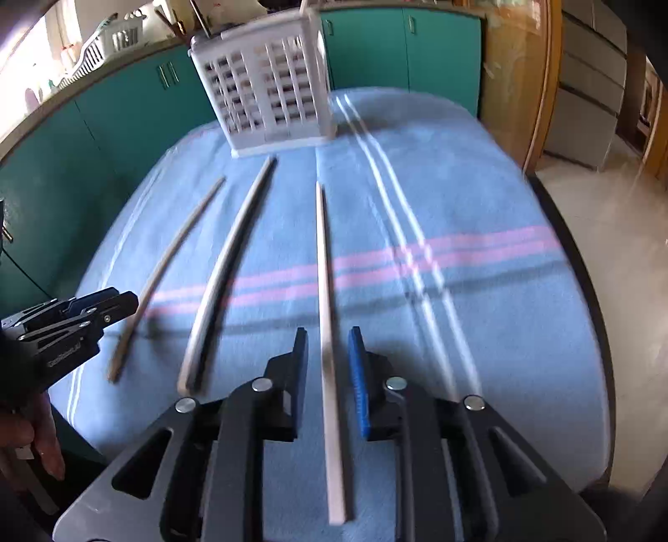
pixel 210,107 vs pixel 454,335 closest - pixel 454,335
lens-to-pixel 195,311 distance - 16.5 cm
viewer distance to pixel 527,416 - 9.0 cm
